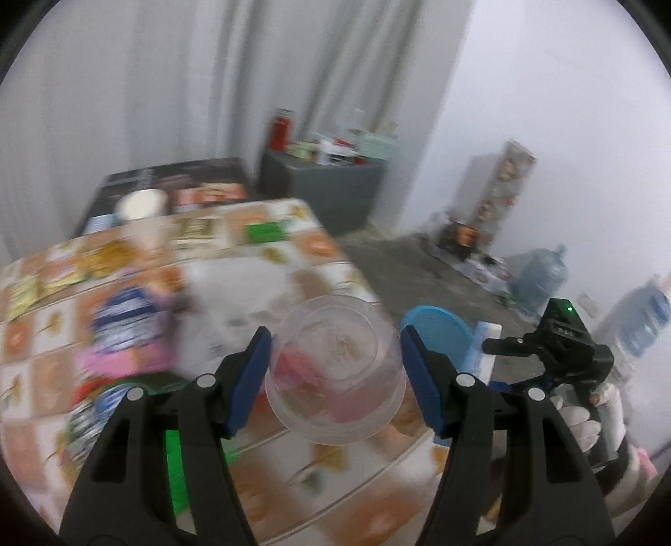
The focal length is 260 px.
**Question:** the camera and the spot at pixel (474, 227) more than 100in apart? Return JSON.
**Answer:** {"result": false}

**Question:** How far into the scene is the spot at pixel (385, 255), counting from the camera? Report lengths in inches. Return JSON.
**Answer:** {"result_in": 53.3}

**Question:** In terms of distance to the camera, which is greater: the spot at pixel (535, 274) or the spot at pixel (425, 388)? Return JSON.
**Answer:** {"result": "spot at pixel (535, 274)"}

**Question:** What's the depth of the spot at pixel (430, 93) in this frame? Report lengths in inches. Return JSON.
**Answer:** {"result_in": 40.4}

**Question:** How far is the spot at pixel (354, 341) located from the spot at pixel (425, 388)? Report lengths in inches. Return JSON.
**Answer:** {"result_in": 1.9}

